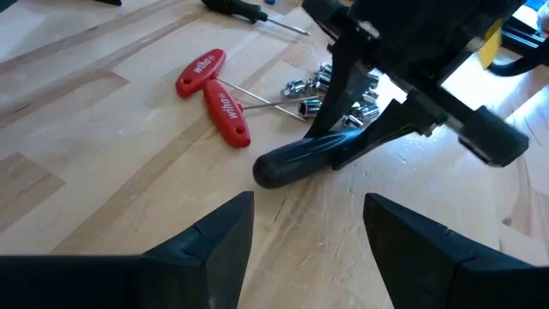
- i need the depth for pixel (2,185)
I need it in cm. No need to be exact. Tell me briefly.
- Roughly 17cm from the viewpoint.
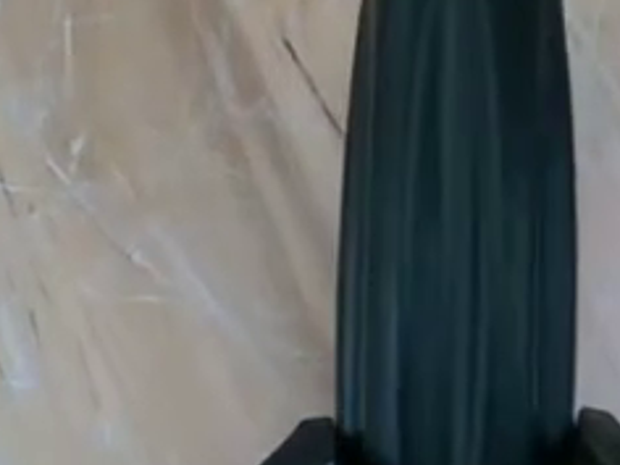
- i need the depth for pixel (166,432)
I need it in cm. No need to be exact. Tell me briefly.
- Roughly 12cm from the viewpoint.
